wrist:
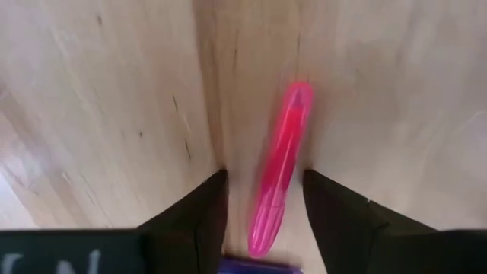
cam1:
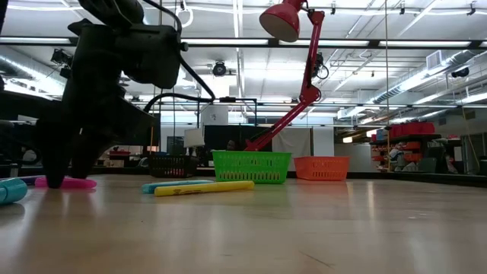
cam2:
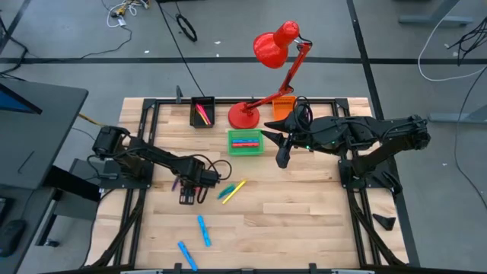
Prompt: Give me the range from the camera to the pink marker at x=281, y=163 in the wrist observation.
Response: 9.4 centimeters

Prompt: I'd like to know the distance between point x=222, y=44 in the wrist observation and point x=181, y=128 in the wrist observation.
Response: 3.3 centimeters

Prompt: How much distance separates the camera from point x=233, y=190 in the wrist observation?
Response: 10.1 centimeters

